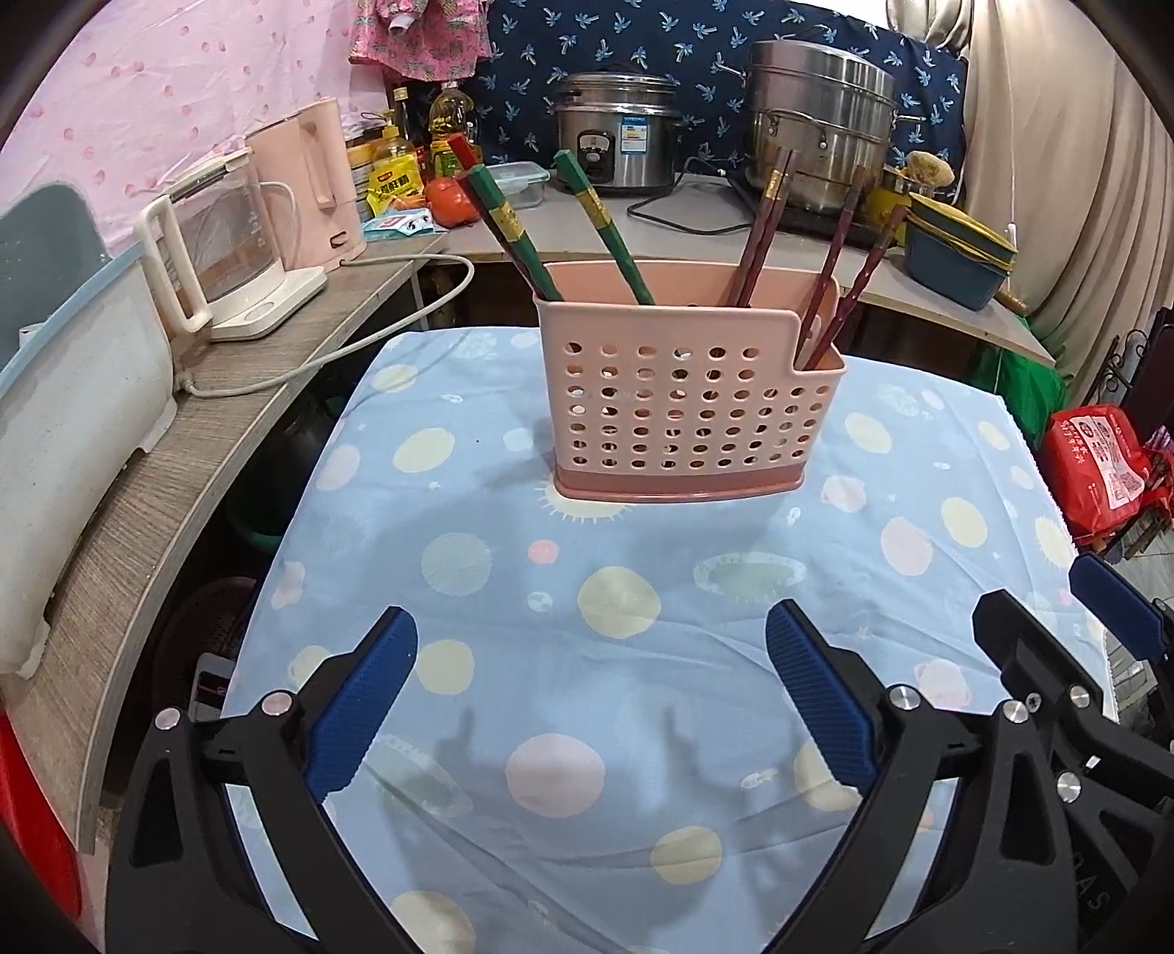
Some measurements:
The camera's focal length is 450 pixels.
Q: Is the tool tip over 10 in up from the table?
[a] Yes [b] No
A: [b]
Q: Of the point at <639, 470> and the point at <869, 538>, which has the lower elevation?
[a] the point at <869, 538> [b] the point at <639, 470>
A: [a]
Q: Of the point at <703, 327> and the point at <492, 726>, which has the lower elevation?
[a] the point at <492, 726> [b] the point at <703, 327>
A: [a]
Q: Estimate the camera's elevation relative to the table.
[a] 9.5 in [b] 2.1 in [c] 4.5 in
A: [a]
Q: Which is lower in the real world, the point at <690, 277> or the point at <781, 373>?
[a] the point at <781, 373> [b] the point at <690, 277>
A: [a]
